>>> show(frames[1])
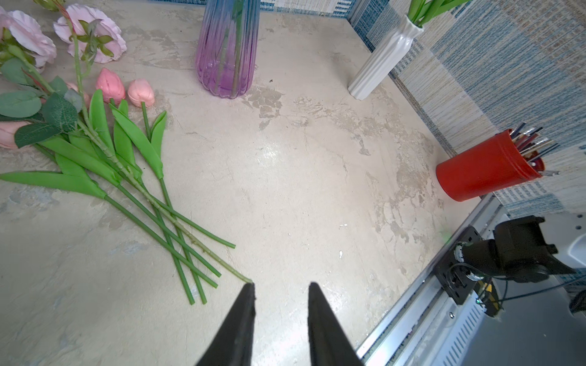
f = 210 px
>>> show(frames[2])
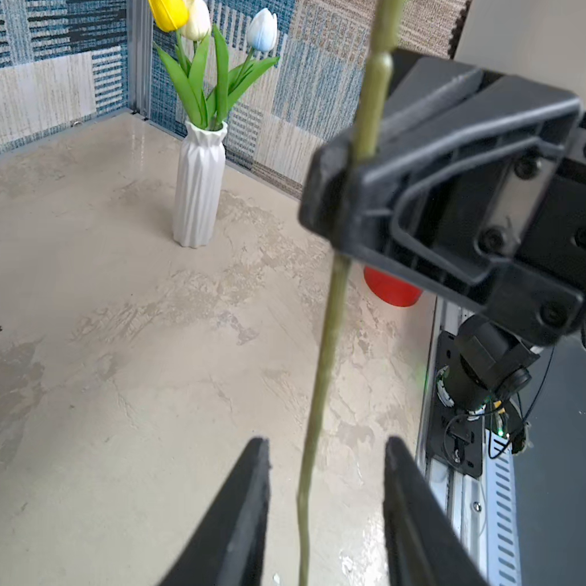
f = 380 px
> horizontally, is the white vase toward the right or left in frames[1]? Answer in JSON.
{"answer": "right"}
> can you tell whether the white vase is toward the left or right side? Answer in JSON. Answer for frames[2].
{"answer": "left"}
